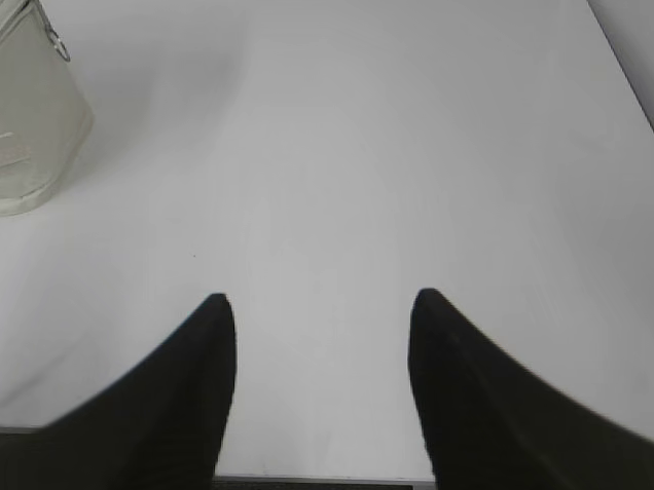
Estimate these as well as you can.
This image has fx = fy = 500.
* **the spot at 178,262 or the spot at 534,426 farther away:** The spot at 178,262.
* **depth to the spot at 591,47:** 48.5 centimetres.
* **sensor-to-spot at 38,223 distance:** 37.4 centimetres.
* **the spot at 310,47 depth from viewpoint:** 49.3 centimetres.
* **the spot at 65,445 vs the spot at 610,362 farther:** The spot at 610,362.
